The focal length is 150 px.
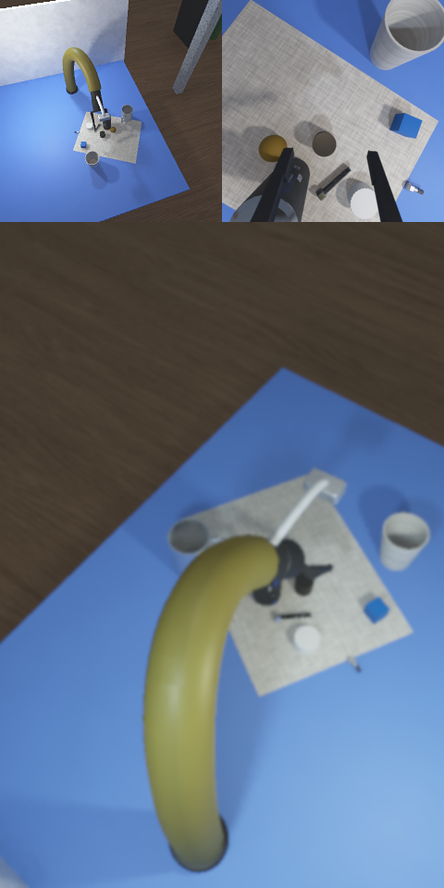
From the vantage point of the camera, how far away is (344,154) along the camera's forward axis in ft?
0.83

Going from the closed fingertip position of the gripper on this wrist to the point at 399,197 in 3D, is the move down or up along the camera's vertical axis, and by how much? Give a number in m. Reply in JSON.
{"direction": "down", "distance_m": 0.109}

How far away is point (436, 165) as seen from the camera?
265 mm

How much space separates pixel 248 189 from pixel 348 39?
298 millimetres

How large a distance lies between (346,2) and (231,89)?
0.25m

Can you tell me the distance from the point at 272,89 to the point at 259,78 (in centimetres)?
2.8

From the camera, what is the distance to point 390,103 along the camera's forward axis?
0.873 ft

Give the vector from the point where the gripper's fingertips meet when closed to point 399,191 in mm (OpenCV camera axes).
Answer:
(115, 98, 115)

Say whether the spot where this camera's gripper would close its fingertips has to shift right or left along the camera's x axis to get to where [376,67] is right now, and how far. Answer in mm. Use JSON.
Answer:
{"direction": "right", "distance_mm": 79}

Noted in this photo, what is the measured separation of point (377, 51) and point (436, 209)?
11.18 inches

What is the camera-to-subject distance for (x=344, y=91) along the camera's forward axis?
261mm

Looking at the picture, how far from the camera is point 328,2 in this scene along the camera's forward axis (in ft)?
0.89

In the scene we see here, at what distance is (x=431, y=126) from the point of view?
0.27m

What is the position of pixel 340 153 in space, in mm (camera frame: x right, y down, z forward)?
(13, 71, 253)

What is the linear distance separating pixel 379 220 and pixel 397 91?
0.725 ft

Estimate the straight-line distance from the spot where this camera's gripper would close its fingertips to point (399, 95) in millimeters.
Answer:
188

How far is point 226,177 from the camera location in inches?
9.26

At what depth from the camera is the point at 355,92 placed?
26.2cm

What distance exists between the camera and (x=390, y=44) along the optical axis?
0.19m

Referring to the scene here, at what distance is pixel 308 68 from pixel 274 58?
0.06 metres

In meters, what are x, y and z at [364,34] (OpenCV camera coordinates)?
(0.056, -0.137, 0.272)

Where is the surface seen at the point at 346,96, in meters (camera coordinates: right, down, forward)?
(0.023, -0.024, 0.260)
